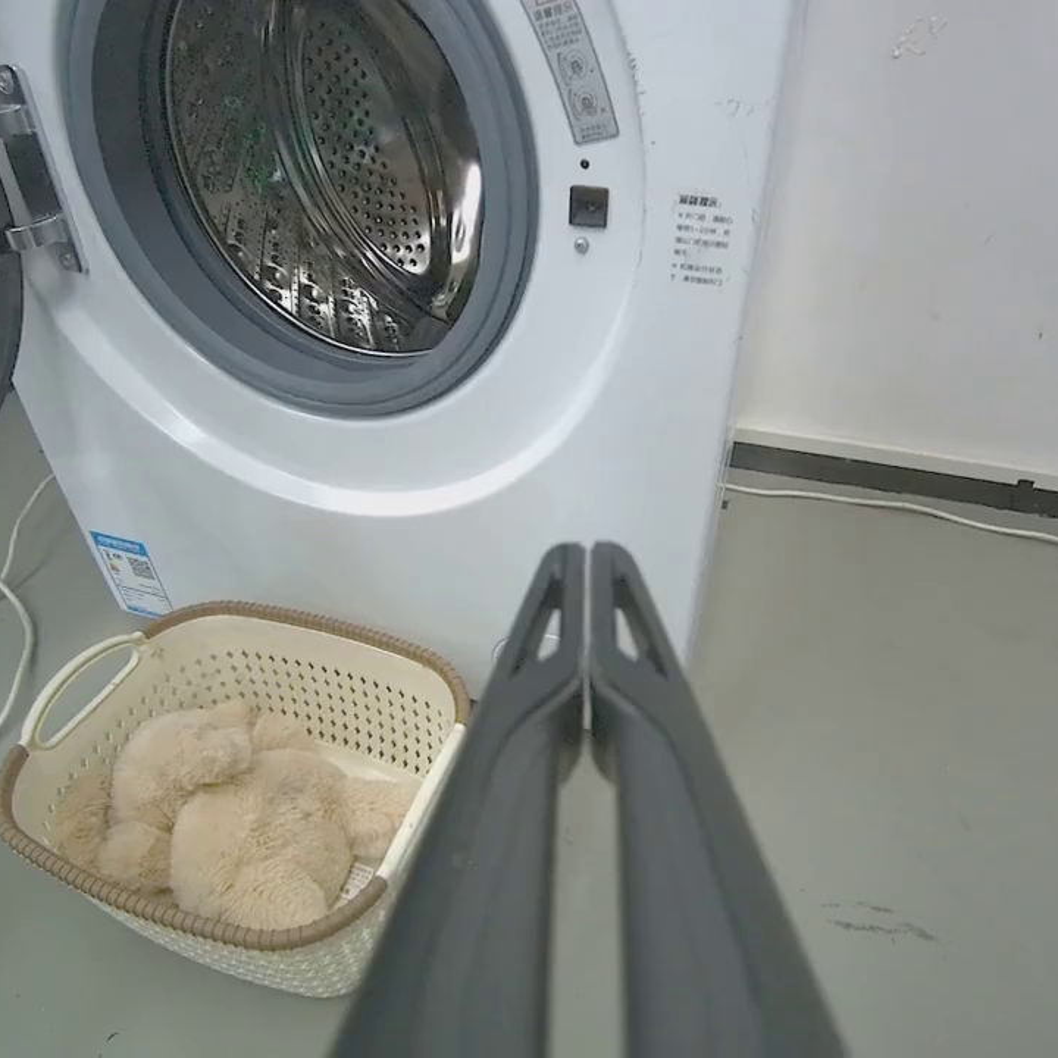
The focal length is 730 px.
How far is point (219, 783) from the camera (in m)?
0.518
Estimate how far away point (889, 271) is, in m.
0.876
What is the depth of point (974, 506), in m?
1.009
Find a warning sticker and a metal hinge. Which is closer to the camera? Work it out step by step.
Warning sticker: pixel (707, 225), depth: about 38.5 cm
Metal hinge: pixel (2, 127), depth: about 48.0 cm
Depths: 38.5 < 48.0
Closer to the camera: warning sticker
